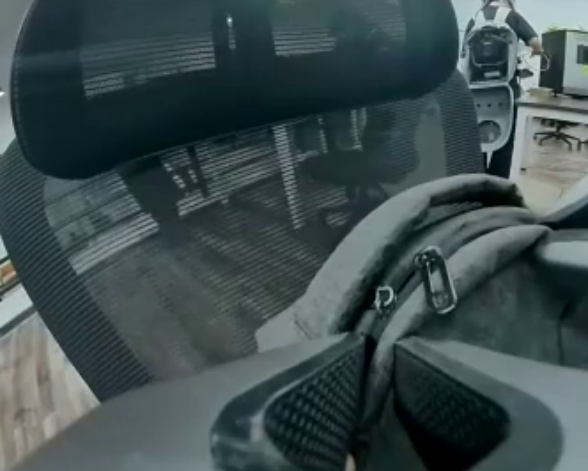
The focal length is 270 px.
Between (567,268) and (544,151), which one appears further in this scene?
(544,151)

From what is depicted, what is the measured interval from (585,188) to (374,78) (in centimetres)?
19.1

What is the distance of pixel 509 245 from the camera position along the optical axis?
10.3cm

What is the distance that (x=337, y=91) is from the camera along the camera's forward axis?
0.210m

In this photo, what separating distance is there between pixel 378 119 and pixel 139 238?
0.781 ft

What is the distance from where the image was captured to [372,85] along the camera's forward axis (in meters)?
0.211

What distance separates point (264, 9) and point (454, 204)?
0.197m

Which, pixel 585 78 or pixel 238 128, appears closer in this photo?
pixel 238 128

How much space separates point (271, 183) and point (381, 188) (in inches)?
4.37

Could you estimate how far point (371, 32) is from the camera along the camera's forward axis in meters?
0.182

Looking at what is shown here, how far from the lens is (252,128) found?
8.62 inches

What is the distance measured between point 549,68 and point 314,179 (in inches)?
86.73

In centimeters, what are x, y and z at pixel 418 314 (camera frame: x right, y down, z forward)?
(4.9, 3.4, 10.0)

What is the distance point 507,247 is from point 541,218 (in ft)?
0.113

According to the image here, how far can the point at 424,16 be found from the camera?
16.7 centimetres

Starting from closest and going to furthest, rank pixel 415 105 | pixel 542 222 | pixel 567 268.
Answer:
pixel 567 268, pixel 542 222, pixel 415 105

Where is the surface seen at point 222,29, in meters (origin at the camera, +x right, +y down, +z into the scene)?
(-0.060, -0.143, 0.164)

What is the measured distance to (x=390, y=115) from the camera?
9.62 inches

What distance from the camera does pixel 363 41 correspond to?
0.186 meters

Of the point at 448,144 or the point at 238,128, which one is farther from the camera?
the point at 448,144

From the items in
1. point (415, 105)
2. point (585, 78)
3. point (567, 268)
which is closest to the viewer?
point (567, 268)

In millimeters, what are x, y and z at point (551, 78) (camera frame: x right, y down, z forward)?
(1732, -1087, 1086)

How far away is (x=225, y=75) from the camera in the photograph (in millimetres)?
181
